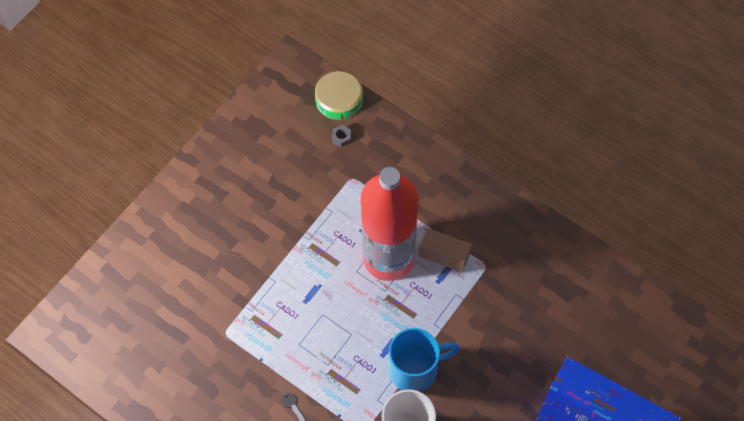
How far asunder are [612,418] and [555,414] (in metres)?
0.12

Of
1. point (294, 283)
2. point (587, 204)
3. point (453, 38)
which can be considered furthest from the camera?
point (453, 38)

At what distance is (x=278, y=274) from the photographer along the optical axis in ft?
6.79

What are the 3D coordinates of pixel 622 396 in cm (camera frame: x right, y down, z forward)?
(36.0, 26.7, 176.7)

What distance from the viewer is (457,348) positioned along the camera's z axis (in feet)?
6.40

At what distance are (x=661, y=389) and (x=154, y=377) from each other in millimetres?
821

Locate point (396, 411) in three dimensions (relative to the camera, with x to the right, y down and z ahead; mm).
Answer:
(38, 318, 1944)

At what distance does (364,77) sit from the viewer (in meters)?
3.15

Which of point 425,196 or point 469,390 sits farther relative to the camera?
point 425,196

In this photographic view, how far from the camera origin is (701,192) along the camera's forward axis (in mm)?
3003

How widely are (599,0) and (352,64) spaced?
67.8 cm

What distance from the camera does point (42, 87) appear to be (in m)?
3.14

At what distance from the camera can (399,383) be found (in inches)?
77.22

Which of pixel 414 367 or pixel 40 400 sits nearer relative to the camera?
pixel 414 367

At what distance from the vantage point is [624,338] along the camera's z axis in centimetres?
201.9

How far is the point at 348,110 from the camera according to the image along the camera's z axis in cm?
216.6

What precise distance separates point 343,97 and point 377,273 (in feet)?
1.10
